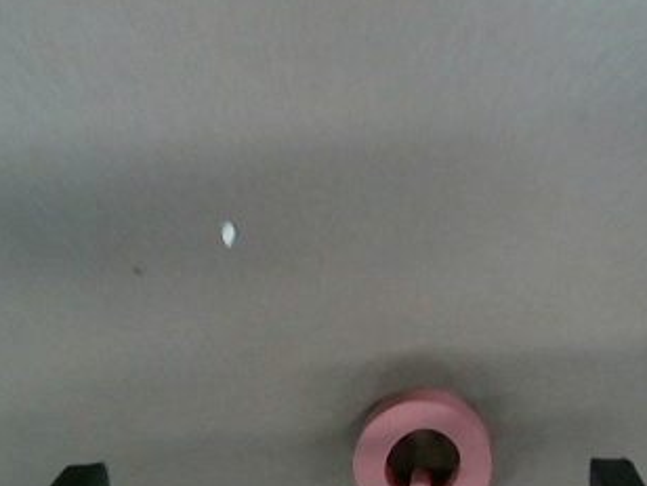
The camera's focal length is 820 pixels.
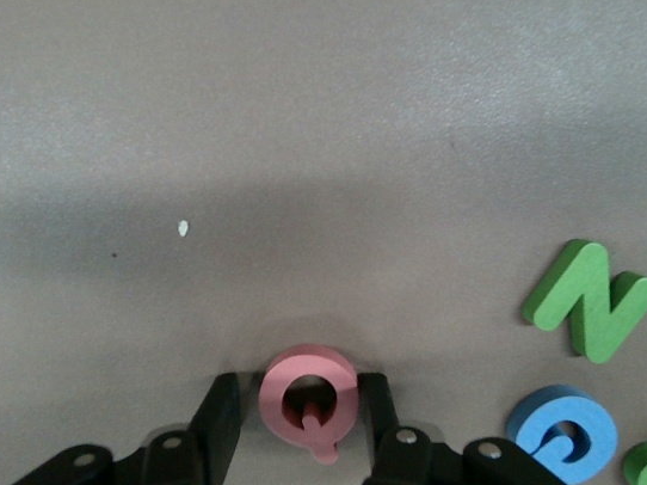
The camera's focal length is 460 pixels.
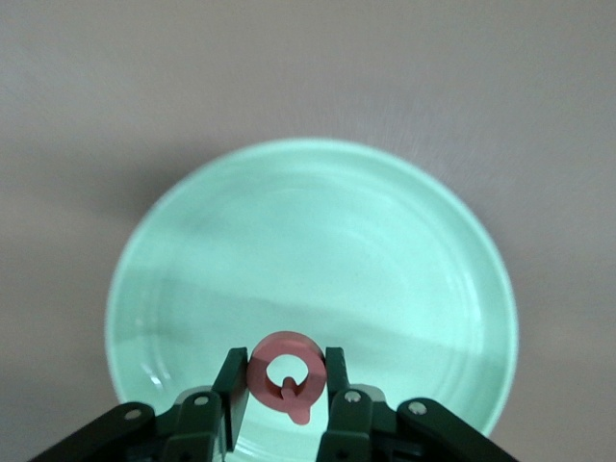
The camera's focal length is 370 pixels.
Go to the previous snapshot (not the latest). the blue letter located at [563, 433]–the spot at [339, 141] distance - 12.1 centimetres
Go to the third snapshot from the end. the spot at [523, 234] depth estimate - 19.1 centimetres
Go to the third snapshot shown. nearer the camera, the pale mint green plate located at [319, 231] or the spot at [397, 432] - The spot at [397, 432]
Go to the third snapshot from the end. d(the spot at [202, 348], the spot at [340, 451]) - 4.3 centimetres
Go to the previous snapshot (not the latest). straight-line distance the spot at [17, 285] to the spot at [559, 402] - 18.2 centimetres
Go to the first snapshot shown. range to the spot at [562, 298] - 19.3 centimetres
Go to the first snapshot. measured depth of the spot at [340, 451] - 20.9 centimetres
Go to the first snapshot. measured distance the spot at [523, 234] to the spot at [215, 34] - 8.7 centimetres
